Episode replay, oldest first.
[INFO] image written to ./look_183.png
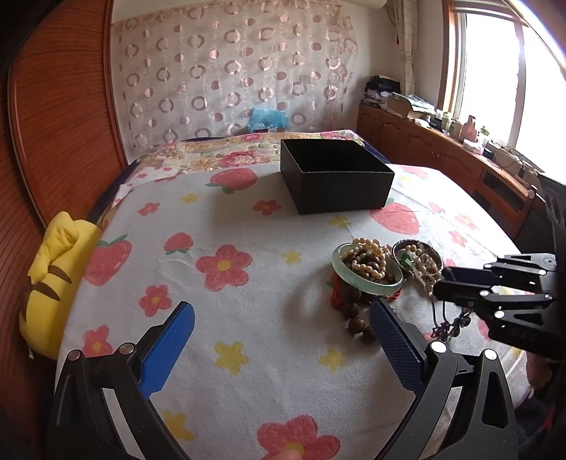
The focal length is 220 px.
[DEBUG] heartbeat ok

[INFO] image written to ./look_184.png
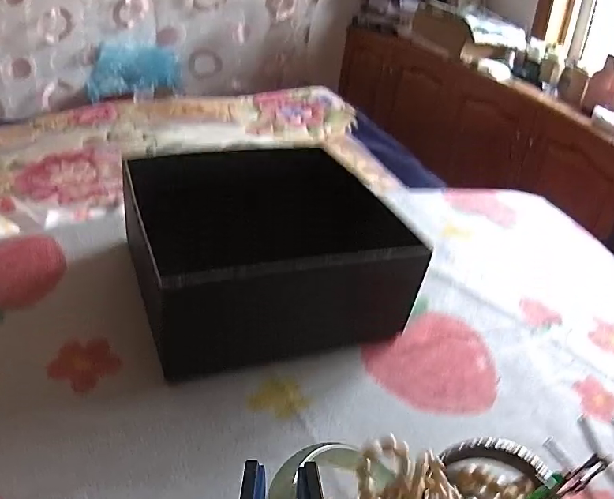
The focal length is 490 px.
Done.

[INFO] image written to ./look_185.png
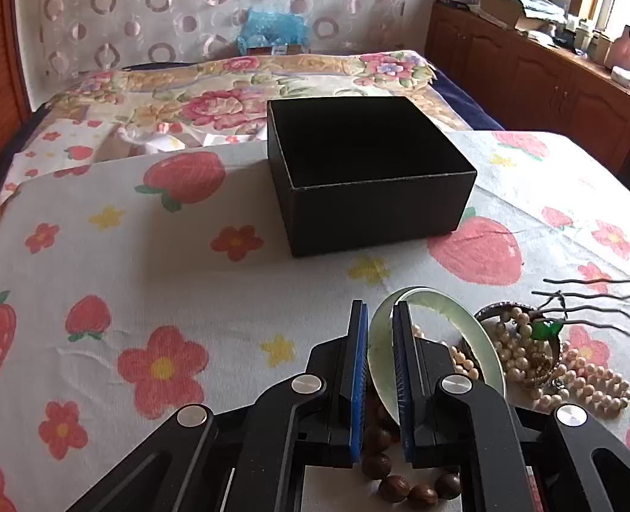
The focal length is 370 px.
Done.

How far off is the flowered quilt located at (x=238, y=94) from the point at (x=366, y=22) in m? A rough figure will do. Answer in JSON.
{"value_m": 1.23}
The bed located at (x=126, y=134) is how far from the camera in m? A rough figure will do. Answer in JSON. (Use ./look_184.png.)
{"value_m": 1.17}
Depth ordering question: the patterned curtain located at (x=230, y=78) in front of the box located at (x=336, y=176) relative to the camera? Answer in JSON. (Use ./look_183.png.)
{"value": false}
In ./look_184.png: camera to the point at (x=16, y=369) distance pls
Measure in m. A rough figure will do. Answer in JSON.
{"value_m": 0.20}
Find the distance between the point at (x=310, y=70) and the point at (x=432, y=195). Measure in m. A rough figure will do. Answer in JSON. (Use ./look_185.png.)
{"value_m": 1.17}
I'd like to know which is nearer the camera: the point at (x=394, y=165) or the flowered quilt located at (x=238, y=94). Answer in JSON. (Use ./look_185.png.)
{"value": "point at (x=394, y=165)"}
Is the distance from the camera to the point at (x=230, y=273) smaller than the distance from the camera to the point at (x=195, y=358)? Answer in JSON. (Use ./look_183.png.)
{"value": false}
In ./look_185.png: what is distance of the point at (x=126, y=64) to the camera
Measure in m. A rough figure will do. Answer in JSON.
{"value_m": 1.68}
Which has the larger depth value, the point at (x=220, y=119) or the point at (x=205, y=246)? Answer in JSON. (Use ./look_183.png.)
{"value": "point at (x=220, y=119)"}
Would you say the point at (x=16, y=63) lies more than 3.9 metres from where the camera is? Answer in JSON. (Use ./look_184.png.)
{"value": false}
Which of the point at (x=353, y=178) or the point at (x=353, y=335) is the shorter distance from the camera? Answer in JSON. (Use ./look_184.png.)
{"value": "point at (x=353, y=335)"}
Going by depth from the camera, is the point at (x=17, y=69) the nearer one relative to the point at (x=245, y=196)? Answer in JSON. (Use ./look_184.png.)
{"value": false}
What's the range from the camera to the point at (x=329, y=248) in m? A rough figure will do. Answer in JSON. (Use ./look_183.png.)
{"value_m": 0.23}
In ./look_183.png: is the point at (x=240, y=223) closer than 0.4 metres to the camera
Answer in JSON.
{"value": true}
